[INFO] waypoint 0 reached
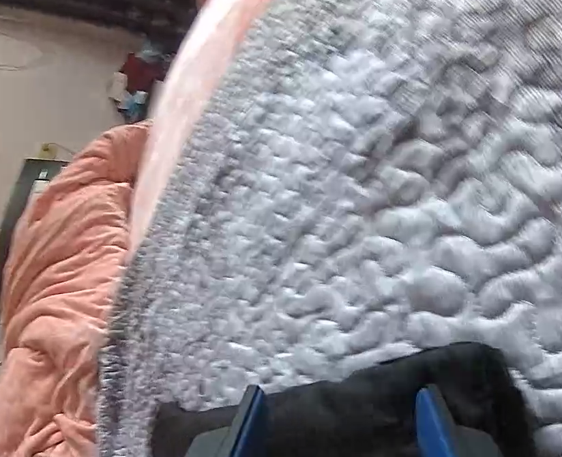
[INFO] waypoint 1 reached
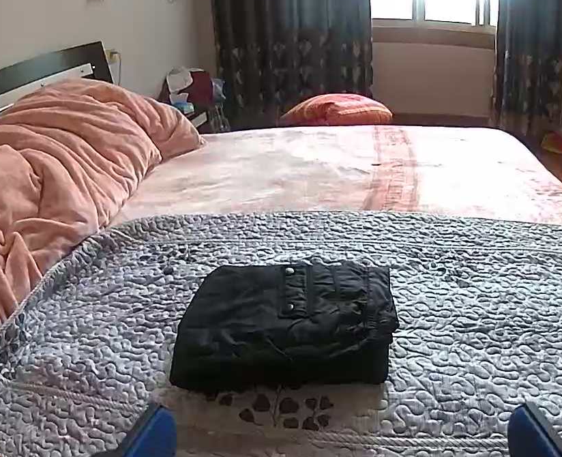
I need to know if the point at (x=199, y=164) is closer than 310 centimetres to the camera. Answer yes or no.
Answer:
Yes
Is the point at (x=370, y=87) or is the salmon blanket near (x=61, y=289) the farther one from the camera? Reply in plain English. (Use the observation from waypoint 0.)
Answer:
The salmon blanket near (x=61, y=289) is farther.
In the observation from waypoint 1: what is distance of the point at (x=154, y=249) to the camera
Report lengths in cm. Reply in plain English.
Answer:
It's roughly 99.5 centimetres from the lens.
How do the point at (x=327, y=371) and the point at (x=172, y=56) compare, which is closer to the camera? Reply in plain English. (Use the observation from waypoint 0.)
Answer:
That's the point at (x=327, y=371).
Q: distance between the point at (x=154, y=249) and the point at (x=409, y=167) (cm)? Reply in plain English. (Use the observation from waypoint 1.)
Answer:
They're about 83.8 centimetres apart.
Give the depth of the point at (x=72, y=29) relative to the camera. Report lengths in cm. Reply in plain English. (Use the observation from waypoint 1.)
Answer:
It's roughly 182.9 centimetres from the lens.
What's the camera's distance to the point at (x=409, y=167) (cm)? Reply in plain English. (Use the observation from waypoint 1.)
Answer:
I'd say 133.1 centimetres.
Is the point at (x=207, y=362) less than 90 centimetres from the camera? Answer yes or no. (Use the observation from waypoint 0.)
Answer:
Yes
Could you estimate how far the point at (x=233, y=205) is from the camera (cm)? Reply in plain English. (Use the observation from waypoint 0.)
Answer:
Its depth is about 42.4 centimetres.
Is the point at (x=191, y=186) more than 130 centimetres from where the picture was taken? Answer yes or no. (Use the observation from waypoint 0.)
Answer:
No
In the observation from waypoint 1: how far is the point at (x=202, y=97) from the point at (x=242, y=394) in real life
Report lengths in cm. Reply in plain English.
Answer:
Somewhere around 245.4 centimetres.
